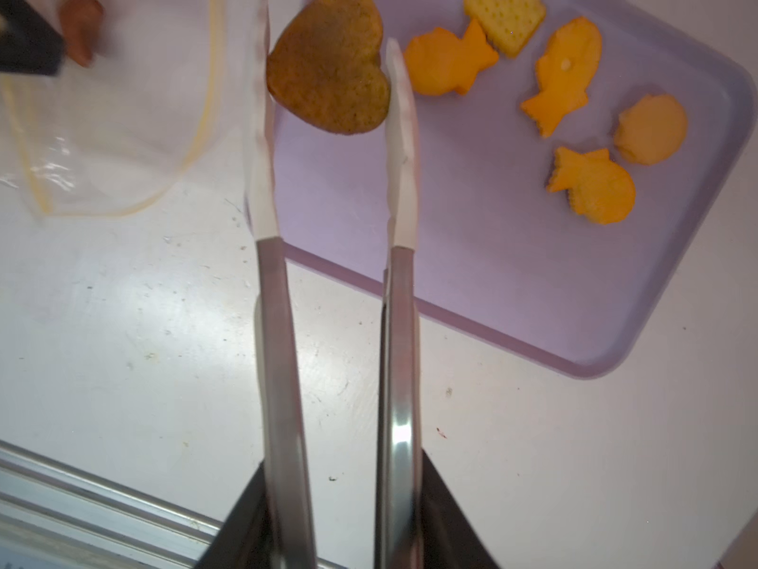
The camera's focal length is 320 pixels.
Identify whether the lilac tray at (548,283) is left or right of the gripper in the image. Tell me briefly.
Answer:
Hmm, right.
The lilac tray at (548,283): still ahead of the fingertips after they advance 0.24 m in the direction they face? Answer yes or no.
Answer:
no
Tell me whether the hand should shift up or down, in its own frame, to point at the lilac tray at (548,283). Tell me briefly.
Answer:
The gripper should go down.
